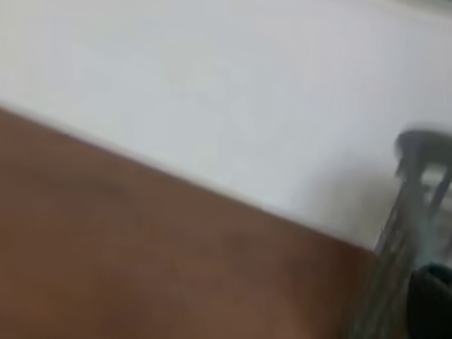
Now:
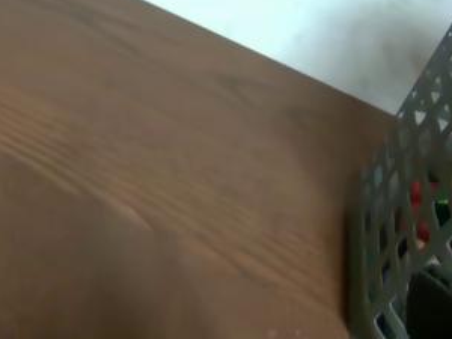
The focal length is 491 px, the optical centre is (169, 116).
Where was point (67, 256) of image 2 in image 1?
out of view
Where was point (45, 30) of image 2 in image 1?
[83, 213]
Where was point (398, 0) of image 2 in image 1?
[369, 164]
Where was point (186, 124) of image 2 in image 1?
[198, 289]
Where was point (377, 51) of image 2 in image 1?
[360, 204]
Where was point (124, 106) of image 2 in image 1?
[147, 278]
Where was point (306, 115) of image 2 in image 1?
[303, 266]
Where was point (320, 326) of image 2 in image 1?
out of view
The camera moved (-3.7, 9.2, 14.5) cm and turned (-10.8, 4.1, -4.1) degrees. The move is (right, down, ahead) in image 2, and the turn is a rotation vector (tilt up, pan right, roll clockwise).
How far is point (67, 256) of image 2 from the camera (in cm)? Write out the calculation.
Same point in image 1: out of view, so can't triangulate
Depth by eye ≈ 35.2 cm
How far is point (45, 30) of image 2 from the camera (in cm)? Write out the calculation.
Same point in image 1: (83, 213)
Lens distortion: small
Without the rotation = (83, 213) rotated by (10.8, -4.1, 4.1) degrees = (45, 112)
Disparity in y = 112 - 30 = 82 px
Pixels from centre = 112 - 116 = -4 px
Depth = (focal length * move down - pixels from centre * move ahead) / disparity = (491 * 9.2 - (-4) * 14.5) / 82 = (4517.2 - (-58)) / 82 = 4575.2 / 82 = 55.8 cm
